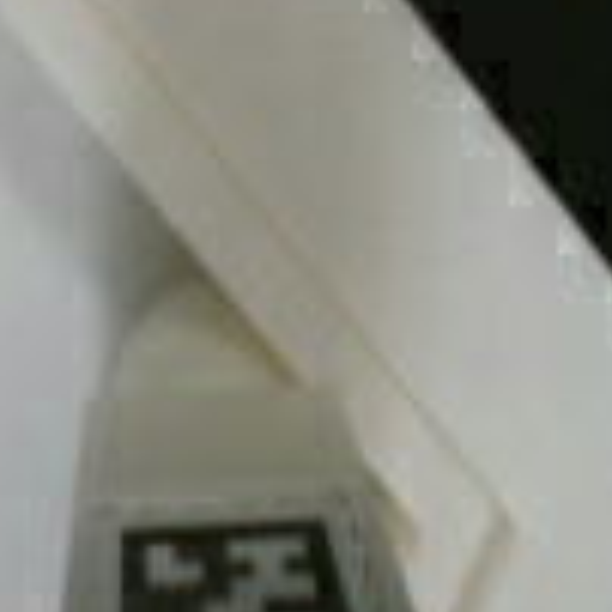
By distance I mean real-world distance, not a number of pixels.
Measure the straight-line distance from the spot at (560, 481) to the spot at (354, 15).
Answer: 42 mm
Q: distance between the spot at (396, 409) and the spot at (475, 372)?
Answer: 10 mm
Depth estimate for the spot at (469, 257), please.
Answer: 118 mm
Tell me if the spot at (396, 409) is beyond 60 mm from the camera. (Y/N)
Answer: Y
